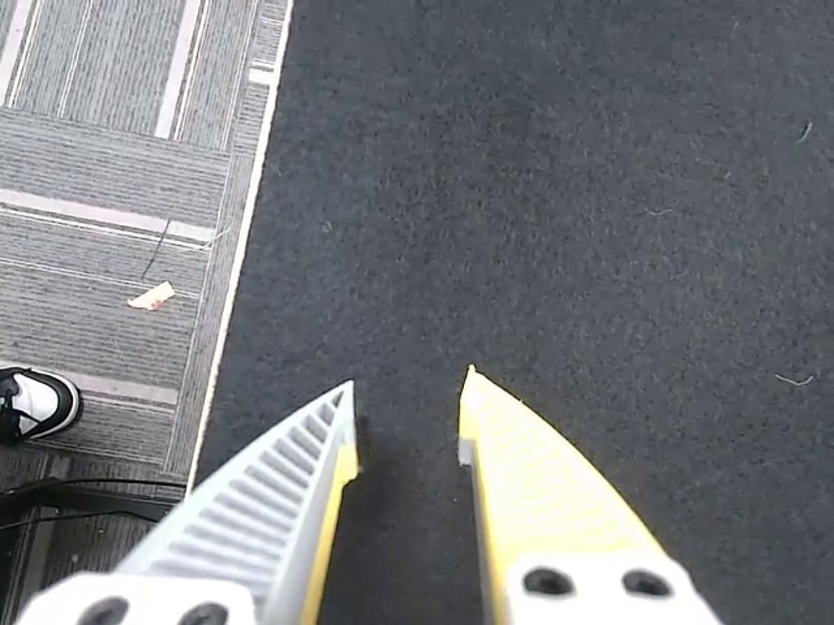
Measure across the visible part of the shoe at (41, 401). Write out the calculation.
Real size ≈ 9.2 cm
Opposite edges: (41, 370), (41, 438)
Size in the image = 438 - 370 = 68 px
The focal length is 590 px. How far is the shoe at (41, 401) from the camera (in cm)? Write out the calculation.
Depth = focal length * real size / size in the image = 590 * 9.2 / 68 = 79.8 cm
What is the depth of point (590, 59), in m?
0.17
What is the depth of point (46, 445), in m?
0.86
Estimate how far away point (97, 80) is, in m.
0.91
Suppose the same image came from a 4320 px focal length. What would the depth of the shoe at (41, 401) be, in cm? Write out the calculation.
Depth = focal length * real size / size in the image = 4320 * 9.2 / 68 = 584.5 cm
